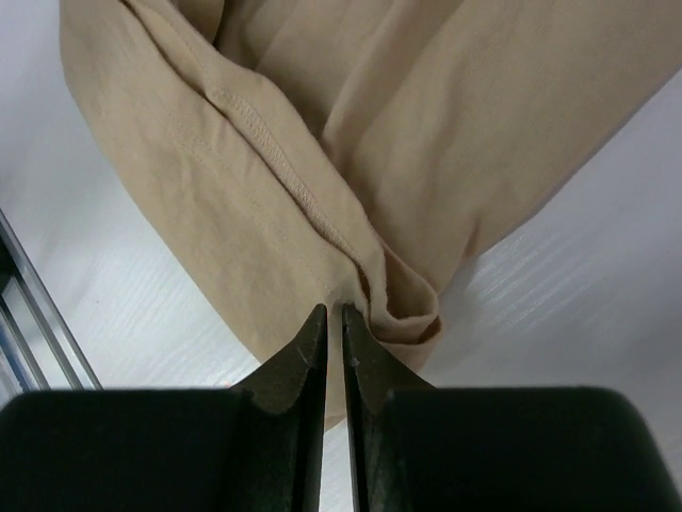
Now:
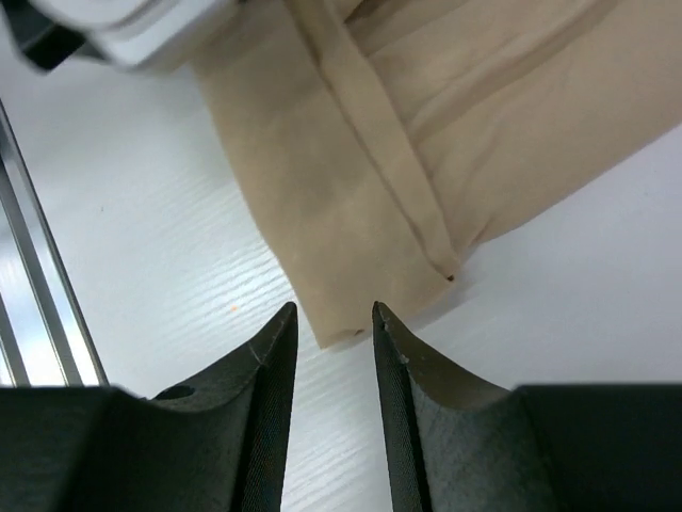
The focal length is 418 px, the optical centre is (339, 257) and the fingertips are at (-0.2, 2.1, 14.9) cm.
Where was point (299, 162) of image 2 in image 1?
[225, 223]
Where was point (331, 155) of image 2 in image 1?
[254, 204]
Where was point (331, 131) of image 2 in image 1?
[245, 174]
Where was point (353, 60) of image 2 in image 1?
[240, 80]
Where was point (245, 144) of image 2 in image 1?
[168, 220]
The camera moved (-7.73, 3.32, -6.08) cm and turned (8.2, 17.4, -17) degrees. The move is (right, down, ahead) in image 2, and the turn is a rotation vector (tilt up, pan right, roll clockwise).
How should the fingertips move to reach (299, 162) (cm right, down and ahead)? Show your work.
In image 1: (225, 223)
Lens distortion: small
With the camera's turn undone = (225, 223) rotated by (-8.2, -17.4, 17) degrees = (83, 225)
Disparity in x = 83 - 299 = -216 px
Pixels from centre = 83 - 339 = -256 px
Depth = (focal length * move right - pixels from centre * move ahead) / disparity = (418 * (-7.73) - (-256) * (-6.08)) / (-216) = (-3231.14 - 1556.48) / (-216) = -4787.62 / (-216) = 22.2 cm
Right of the camera = (x - centre x) * depth / focal length = (299 - 339) * 22.2 / 418 = -2.1 cm
Down from the camera = (y - centre y) * depth / focal length = (162 - 257) * 22.2 / 418 = -5.0 cm
Offset = (right, down, depth) - fingertips = (-2.1, -5.0, 22.2) - (-0.2, 2.1, 14.9) = (-1.9, -7.1, 7.3) cm
Between the fingers? no
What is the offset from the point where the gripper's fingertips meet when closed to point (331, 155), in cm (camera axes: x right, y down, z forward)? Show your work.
In image 1: (254, 204)
Lens distortion: small
With the camera's turn undone = (254, 204) rotated by (-8.2, -17.4, 17) degrees = (125, 216)
Disparity in x = 125 - 331 = -206 px
Pixels from centre = 125 - 339 = -214 px
Depth = (focal length * move right - pixels from centre * move ahead) / disparity = (418 * (-7.73) - (-214) * (-6.08)) / (-206) = (-3231.14 - 1301.12) / (-206) = -4532.26 / (-206) = 22.0 cm
Right of the camera = (x - centre x) * depth / focal length = (331 - 339) * 22.0 / 418 = -0.4 cm
Down from the camera = (y - centre y) * depth / focal length = (155 - 257) * 22.0 / 418 = -5.4 cm
Offset = (right, down, depth) - fingertips = (-0.4, -5.4, 22.0) - (-0.2, 2.1, 14.9) = (-0.2, -7.5, 7.1) cm
Between the fingers? no
